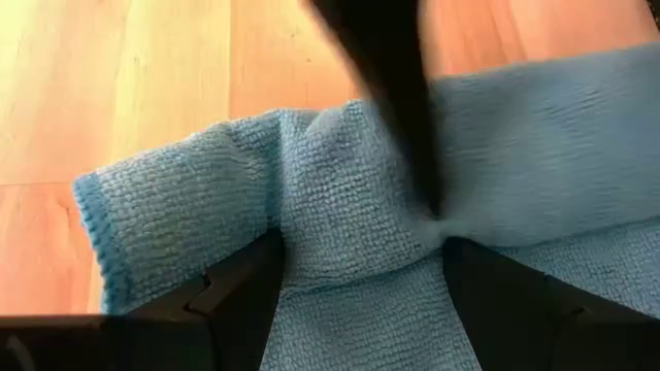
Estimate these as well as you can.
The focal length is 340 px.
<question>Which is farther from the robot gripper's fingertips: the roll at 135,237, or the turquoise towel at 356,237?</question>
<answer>The roll</answer>
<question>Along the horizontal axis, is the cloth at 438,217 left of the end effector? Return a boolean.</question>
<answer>False</answer>
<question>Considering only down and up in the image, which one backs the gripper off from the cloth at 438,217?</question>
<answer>Down</answer>
